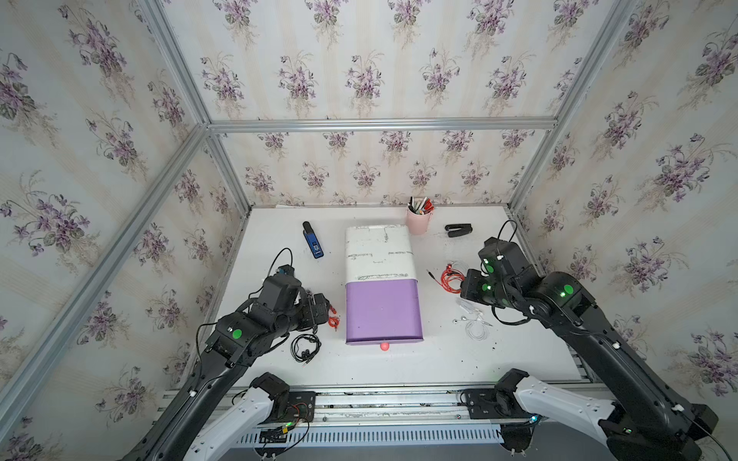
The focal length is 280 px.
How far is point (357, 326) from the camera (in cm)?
75.9
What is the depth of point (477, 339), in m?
0.861
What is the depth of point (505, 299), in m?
0.517
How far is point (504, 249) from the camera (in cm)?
48.5
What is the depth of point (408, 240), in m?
0.842
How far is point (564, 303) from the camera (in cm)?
42.6
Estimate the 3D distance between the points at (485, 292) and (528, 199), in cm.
80.9
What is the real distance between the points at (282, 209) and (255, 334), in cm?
86.1
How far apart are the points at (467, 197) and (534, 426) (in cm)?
84.6
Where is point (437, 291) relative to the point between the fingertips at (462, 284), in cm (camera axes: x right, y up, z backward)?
-5.8, -1.8, -1.0
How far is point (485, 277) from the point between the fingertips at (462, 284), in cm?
11.4
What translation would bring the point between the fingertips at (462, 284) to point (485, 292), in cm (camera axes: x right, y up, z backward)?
0.5, 0.7, 13.0
